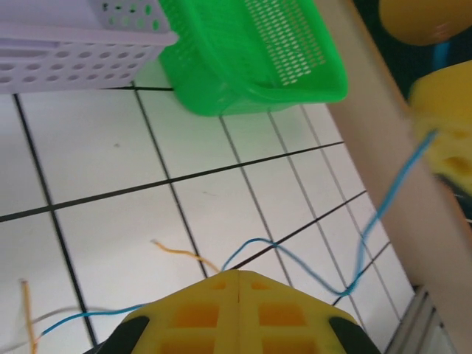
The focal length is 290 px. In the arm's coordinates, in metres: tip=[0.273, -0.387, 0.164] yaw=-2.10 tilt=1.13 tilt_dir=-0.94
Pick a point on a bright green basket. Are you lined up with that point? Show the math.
Bright green basket: at (245, 55)
Going straight down, the gripper lands at: (91, 315)
Gap right in the image ~ 0.130 m
Gap up in the image ~ 0.353 m
Image right, in the arm's axes = (cos(yaw), sin(yaw)) = (cos(-2.10), sin(-2.10)) = (-0.505, -0.863)
Image up, in the arm's axes = (-sin(yaw), cos(yaw)) = (0.863, -0.505)
Move = gap right * image right + gap up * image up = 0.130 * (-0.505, -0.863) + 0.353 * (0.863, -0.505) = (0.239, -0.290) m
New position = tip + move = (0.273, -0.387) + (0.239, -0.290) = (0.512, -0.677) m
Length of the move = sqrt(0.239**2 + (-0.290)**2) = 0.376 m
Lined up (within 0.02 m)? 0.376 >= 0.02, so no
